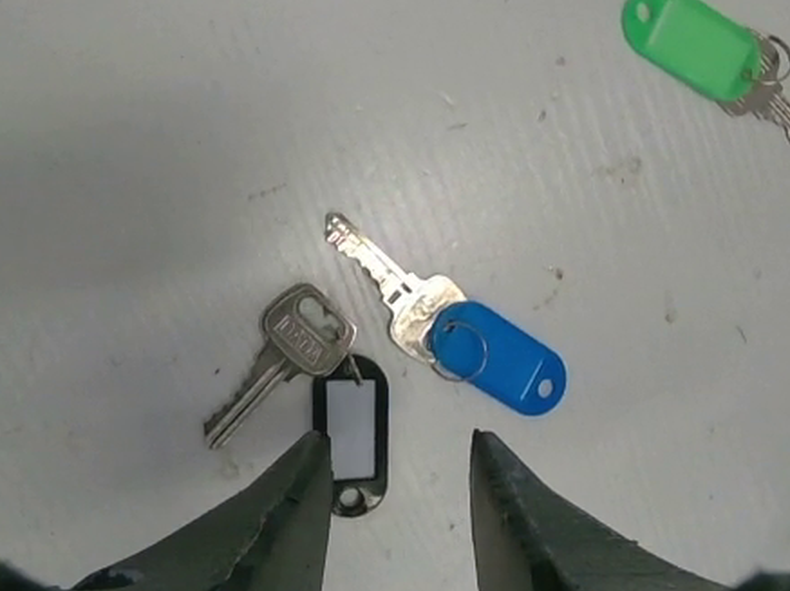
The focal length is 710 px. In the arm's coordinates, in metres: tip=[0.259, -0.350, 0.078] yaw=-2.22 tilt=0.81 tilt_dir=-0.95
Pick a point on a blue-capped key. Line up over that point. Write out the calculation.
Blue-capped key: at (478, 346)
Spot straight below the gripper: (345, 397)
Gap right in the picture: about 0.038 m
Gap up in the picture: about 0.015 m
Picture right, in the arm's axes = (cos(yaw), sin(yaw)) = (cos(-2.22), sin(-2.22)) = (-0.605, -0.797)
Picture up, in the arm's axes = (-sin(yaw), cos(yaw)) = (0.797, -0.605)
Move = gap right * picture right + gap up * picture up = 0.038 * (-0.605, -0.797) + 0.015 * (0.797, -0.605) = (-0.011, -0.039) m
Target = tip + move = (0.259, -0.350) + (-0.011, -0.039) = (0.248, -0.389) m
Distance to move = sqrt((-0.011)^2 + (-0.039)^2) = 0.041 m
Lined up before the move (within 0.02 m)? 0.041 >= 0.02, so no
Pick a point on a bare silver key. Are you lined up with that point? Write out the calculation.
Bare silver key: at (308, 333)
Spot straight below the gripper: (345, 397)
Gap right in the picture: about -0.012 m
Gap up in the picture: about 0.019 m
Picture right, in the arm's axes = (cos(yaw), sin(yaw)) = (cos(-2.22), sin(-2.22)) = (-0.605, -0.797)
Picture up, in the arm's axes = (-sin(yaw), cos(yaw)) = (0.797, -0.605)
Move = gap right * picture right + gap up * picture up = -0.012 * (-0.605, -0.797) + 0.019 * (0.797, -0.605) = (0.022, -0.002) m
Target = tip + move = (0.259, -0.350) + (0.022, -0.002) = (0.281, -0.352) m
Distance to move = sqrt(0.022^2 + (-0.002)^2) = 0.022 m
Lined up (within 0.02 m)? 0.022 >= 0.02, so no
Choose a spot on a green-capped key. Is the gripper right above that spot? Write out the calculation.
Green-capped key: at (675, 29)
Spot straight below the gripper: (345, 397)
Gap right in the picture: about 0.100 m
Gap up in the picture: about 0.110 m
Picture right, in the arm's axes = (cos(yaw), sin(yaw)) = (cos(-2.22), sin(-2.22)) = (-0.605, -0.797)
Picture up, in the arm's axes = (-sin(yaw), cos(yaw)) = (0.797, -0.605)
Move = gap right * picture right + gap up * picture up = 0.100 * (-0.605, -0.797) + 0.110 * (0.797, -0.605) = (0.027, -0.146) m
Target = tip + move = (0.259, -0.350) + (0.027, -0.146) = (0.286, -0.496) m
Distance to move = sqrt(0.027^2 + (-0.146)^2) = 0.148 m
Lined up (within 0.02 m)? 0.148 >= 0.02, so no
